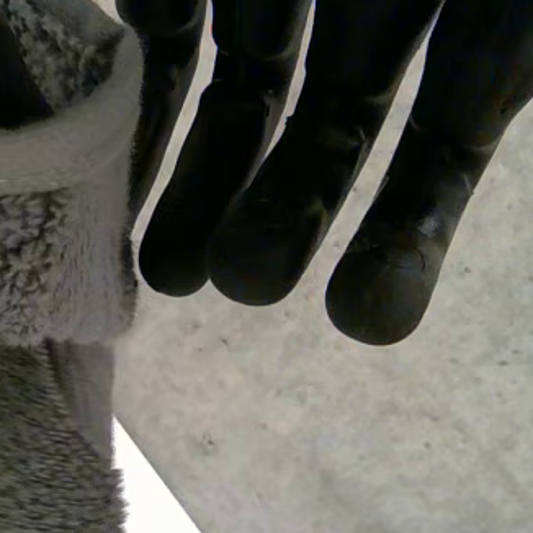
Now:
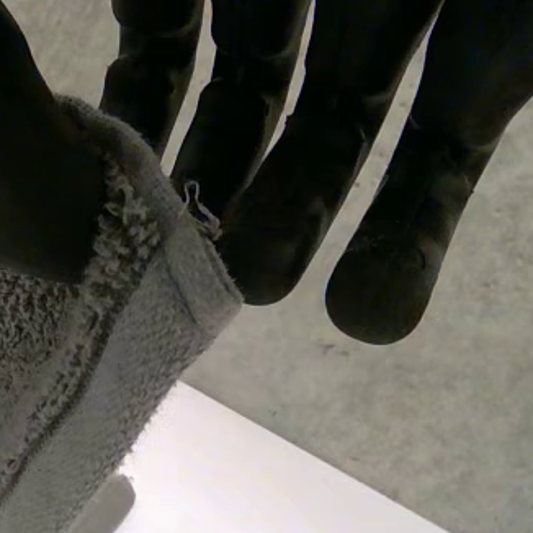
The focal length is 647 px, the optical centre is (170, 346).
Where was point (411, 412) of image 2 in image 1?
out of view
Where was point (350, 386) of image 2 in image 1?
out of view
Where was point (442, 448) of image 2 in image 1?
out of view
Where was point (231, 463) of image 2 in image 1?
out of view
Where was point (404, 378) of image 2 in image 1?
out of view
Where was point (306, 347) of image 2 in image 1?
out of view
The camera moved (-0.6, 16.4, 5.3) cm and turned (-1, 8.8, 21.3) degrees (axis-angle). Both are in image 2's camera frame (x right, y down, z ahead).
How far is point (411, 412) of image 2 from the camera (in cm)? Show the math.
In image 1: out of view, so can't triangulate
Estimated depth: about 65.1 cm
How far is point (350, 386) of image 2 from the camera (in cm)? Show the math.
In image 1: out of view, so can't triangulate
Estimated depth: about 66.1 cm
